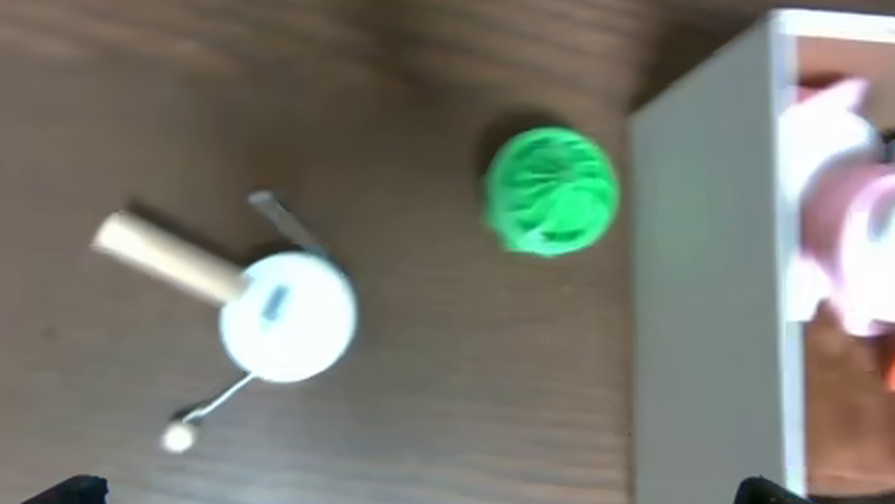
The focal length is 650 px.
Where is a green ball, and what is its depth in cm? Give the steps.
Position in the image: (552, 187)
Endpoints: (487, 191), (618, 191)
Size in pixels = 618 - 487 = 131 px
Real size ≈ 5.4 cm
Distance from the camera = focal length * real size / size in pixels = 650 * 5.4 / 131 = 26.8 cm
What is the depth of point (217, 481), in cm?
25.7
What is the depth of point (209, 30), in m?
0.272
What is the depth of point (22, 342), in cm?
25.2
